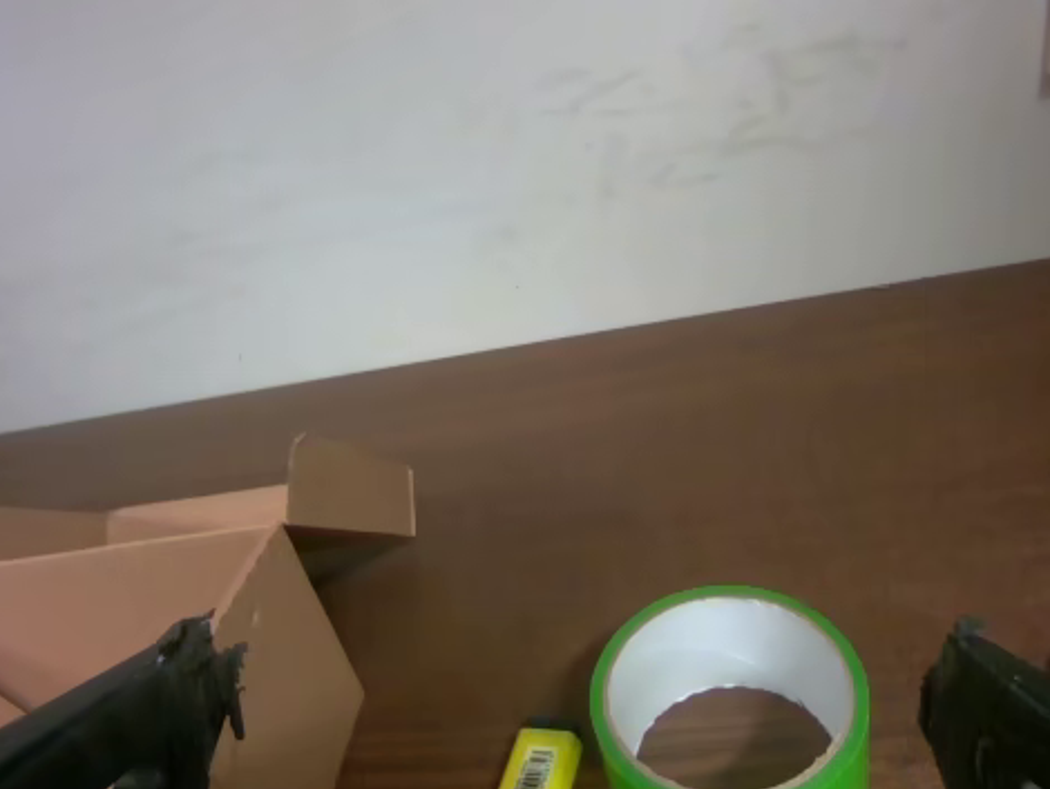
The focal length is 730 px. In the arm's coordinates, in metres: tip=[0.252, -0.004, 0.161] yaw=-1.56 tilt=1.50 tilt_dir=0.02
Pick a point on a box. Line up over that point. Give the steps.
Box: at (21, 595)
Where the gripper would land: below the image
Gap right in the image ~ -0.252 m
Gap up in the image ~ 0.154 m
Image right, in the arm's axes = (cos(yaw), sin(yaw)) = (cos(-1.56), sin(-1.56)) = (0.011, -1.000)
Image up, in the arm's axes = (-sin(yaw), cos(yaw)) = (1.000, 0.011)
Move = gap right * image right + gap up * image up = -0.252 * (0.011, -1.000) + 0.154 * (1.000, 0.011) = (0.151, 0.254) m
Goal = tip + move = (0.252, -0.004) + (0.151, 0.254) = (0.403, 0.250) m
Distance to move = sqrt(0.151**2 + 0.254**2) = 0.295 m
Already lined up (within 0.02 m)? 0.295 >= 0.02, so no
